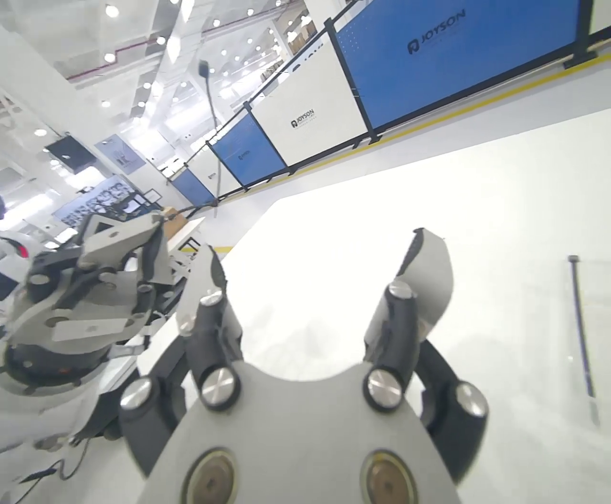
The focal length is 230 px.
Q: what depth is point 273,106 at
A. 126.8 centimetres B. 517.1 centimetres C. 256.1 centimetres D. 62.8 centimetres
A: C.
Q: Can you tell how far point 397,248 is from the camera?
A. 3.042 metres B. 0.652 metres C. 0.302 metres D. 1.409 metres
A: C.
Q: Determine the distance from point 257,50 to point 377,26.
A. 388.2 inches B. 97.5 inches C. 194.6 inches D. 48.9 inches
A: C.
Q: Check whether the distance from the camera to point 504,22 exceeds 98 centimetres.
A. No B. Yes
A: B.
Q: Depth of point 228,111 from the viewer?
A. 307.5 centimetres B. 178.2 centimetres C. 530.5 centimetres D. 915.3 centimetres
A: C.
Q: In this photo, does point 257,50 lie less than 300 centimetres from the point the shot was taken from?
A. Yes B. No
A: B.
